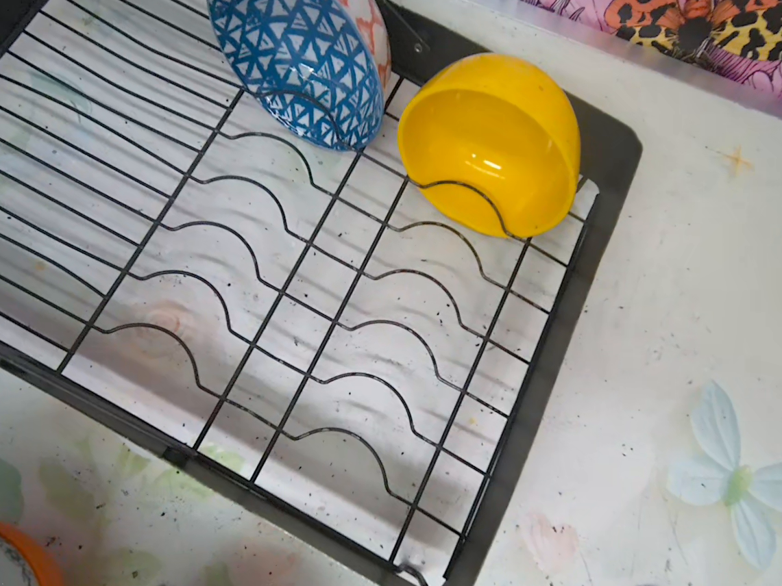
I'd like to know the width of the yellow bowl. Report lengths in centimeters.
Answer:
Approx. 10.4 centimetres.
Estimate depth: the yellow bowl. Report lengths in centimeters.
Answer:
Approx. 28.6 centimetres.
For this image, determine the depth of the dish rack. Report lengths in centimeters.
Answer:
Approx. 30.6 centimetres.
